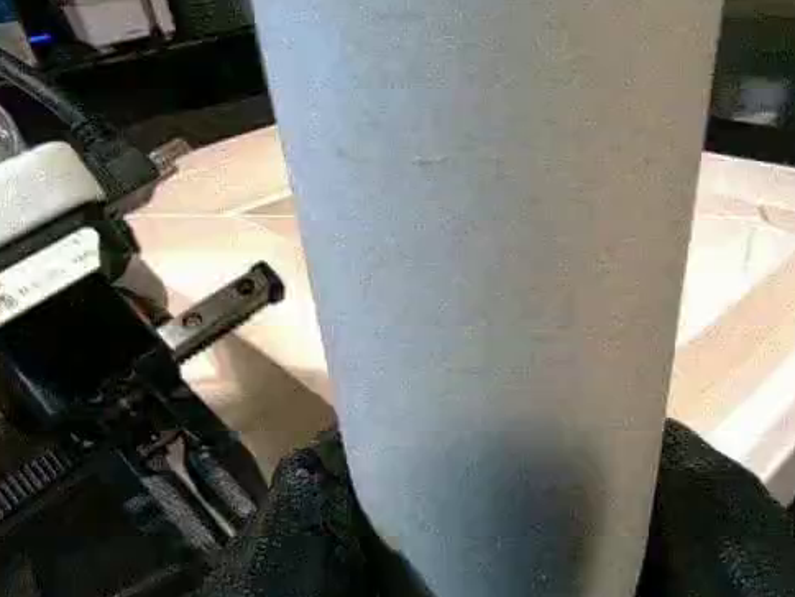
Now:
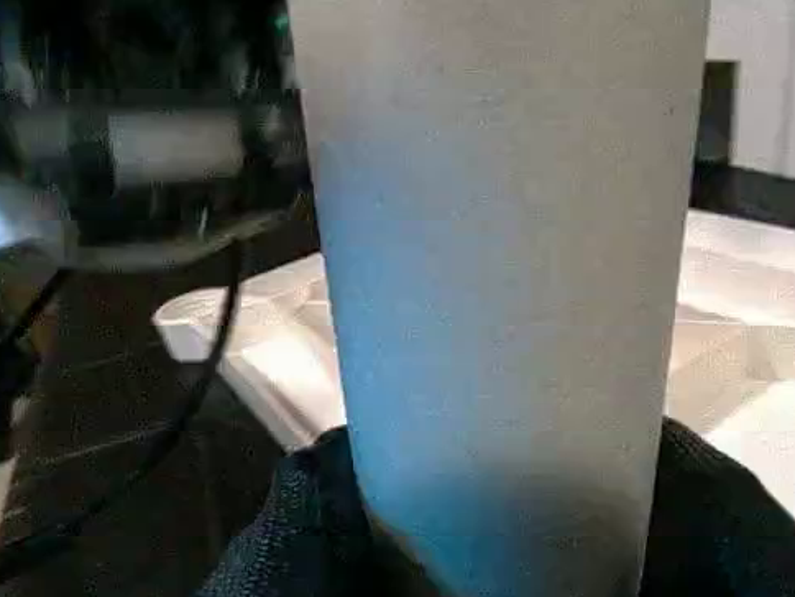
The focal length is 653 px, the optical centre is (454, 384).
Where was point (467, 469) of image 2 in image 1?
moved
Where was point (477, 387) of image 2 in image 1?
moved
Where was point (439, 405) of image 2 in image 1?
moved
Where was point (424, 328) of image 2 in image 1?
moved
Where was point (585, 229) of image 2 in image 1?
moved
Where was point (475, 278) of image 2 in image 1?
moved
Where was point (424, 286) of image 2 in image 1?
moved
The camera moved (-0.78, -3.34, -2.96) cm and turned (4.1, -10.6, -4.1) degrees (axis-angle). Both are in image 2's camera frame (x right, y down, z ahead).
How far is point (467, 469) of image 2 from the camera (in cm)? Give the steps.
Same point in image 1: it moved, so can't triangulate
Depth by eye ≈ 6.9 cm
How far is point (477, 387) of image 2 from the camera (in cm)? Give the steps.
Same point in image 1: it moved, so can't triangulate
Depth by eye ≈ 6.5 cm
